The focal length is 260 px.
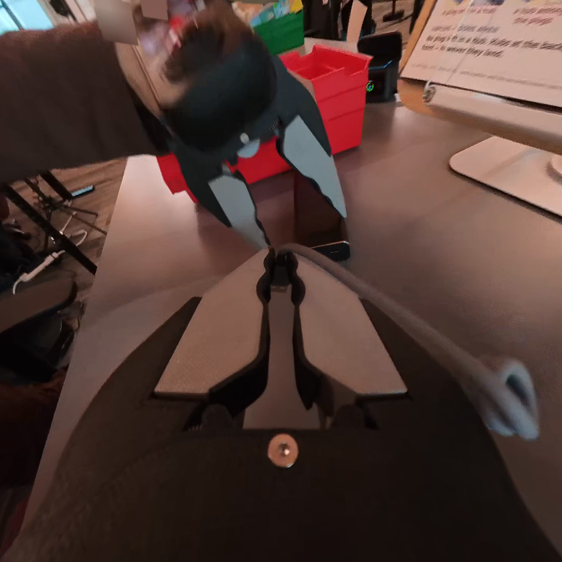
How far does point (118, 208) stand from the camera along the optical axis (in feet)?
1.47

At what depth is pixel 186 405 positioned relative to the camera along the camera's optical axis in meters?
0.06

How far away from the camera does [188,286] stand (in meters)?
0.28

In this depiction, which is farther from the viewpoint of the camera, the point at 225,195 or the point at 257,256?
the point at 225,195

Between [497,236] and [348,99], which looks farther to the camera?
[348,99]

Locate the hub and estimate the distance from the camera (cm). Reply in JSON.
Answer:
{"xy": [320, 222], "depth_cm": 25.7}

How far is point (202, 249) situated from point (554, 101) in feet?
1.04

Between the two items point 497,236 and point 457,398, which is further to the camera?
point 497,236

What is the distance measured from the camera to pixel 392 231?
0.26m

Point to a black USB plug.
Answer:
(279, 276)

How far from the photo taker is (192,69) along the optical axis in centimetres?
8.1

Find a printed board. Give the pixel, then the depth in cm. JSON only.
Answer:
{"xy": [506, 32], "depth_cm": 18.2}

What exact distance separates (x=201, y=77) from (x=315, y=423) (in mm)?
184

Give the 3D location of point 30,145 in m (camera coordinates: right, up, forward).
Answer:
(-0.215, 0.117, 0.218)

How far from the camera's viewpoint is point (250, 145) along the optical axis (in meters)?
0.18

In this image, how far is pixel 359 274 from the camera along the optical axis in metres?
0.23

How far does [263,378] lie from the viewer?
0.258 ft

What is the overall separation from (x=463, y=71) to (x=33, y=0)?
705.7cm

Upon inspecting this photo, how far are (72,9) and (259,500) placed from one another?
668.3 centimetres

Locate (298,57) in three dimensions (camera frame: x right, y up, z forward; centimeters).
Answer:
(2.9, 38.7, 43.2)
